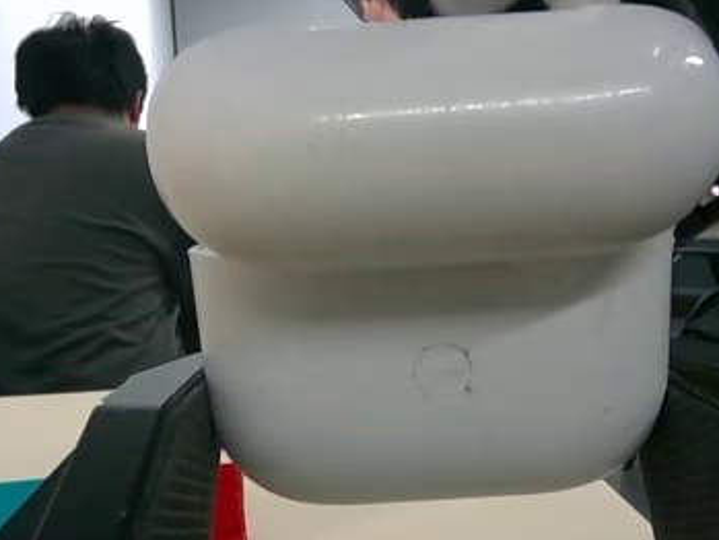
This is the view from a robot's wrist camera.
The camera sees the surface at 503,417 at a depth of 8 cm.
The camera sees the surface at 272,359 at a depth of 8 cm.
The camera sees the white case at pixel 435,349 at a depth of 8 cm.
